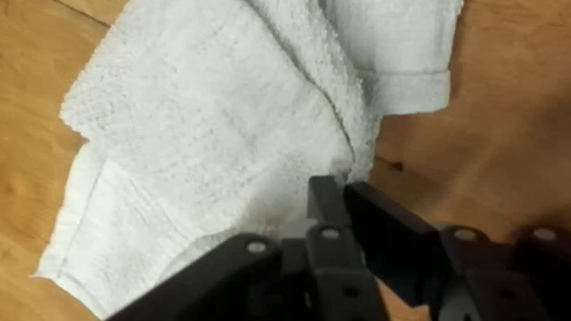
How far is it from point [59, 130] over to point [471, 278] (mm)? 238 millimeters
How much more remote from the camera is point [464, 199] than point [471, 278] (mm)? 124 millimeters more distance.
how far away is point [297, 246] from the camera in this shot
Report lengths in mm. About 132 millimeters.
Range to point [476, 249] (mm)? 125 millimeters, roughly.
